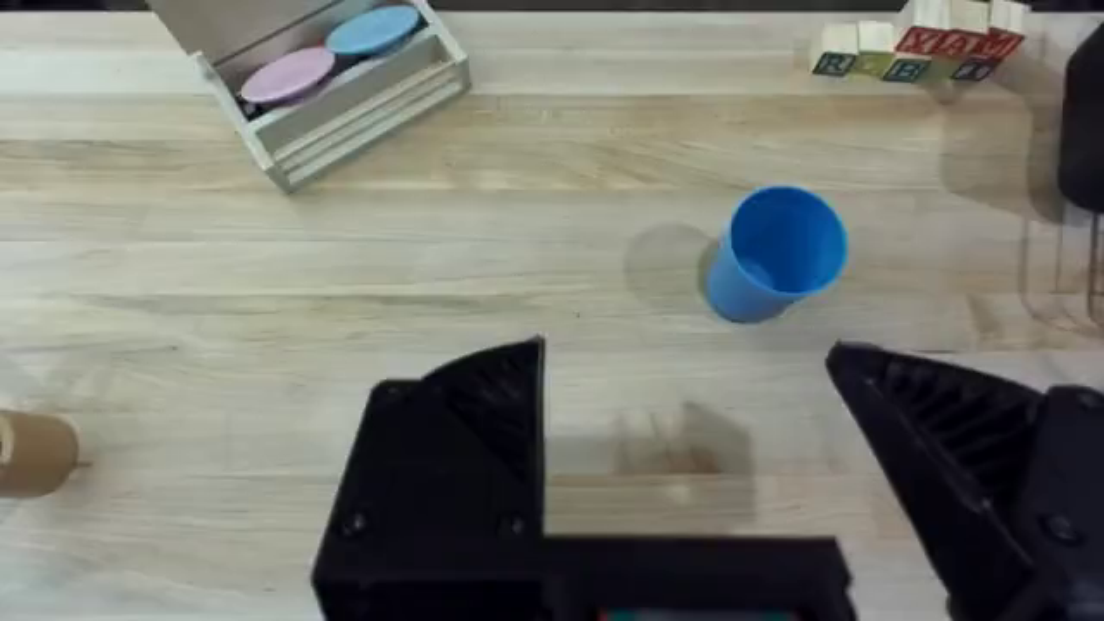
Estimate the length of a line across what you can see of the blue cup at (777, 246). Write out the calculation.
True size ≈ 11.3 cm
Edge pixels: (702, 289), (836, 213)
Size in pixels = √((836 - 702)² + (289 - 213)²) = 154 px
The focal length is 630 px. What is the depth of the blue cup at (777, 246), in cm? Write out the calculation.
Distance from the camera = focal length × true size / size in pixels = 630 × 11.3 / 154 = 46.2 cm
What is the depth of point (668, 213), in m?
0.52
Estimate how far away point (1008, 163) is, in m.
0.53
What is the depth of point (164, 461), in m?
0.49
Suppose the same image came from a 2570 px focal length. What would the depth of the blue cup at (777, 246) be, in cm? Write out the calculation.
Distance from the camera = focal length × true size / size in pixels = 2570 × 11.3 / 154 = 188.6 cm
